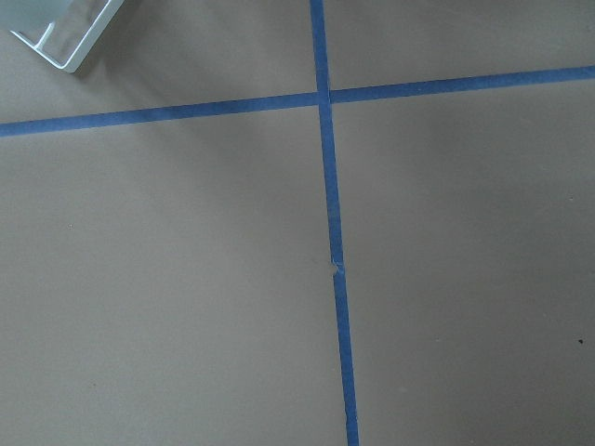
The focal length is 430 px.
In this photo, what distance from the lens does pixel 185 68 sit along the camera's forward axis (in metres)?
0.331

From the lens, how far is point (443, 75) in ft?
1.085

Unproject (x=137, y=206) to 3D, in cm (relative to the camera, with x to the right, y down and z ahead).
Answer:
(-12.8, -1.5, 34.5)

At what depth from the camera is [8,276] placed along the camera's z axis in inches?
13.89

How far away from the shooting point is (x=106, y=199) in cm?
34.4

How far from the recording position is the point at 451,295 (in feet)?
1.156

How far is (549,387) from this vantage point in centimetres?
36.1

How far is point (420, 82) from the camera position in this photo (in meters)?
0.331

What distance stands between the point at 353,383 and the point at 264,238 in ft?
0.469

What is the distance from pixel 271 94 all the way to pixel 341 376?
0.236 meters

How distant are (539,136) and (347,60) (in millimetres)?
161

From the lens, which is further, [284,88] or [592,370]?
[592,370]

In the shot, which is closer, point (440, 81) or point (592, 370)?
point (440, 81)

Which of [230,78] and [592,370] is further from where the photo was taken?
[592,370]

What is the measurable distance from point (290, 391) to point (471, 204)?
21.3cm

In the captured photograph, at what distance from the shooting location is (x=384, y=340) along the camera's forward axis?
357 mm

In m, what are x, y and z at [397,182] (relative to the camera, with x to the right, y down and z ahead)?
(0.078, -0.034, 0.341)

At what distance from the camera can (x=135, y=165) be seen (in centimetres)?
34.1

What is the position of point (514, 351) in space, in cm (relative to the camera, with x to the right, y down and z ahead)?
(17.9, 10.5, 35.8)

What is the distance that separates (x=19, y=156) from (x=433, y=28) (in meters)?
0.336

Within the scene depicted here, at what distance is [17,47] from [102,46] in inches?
2.63
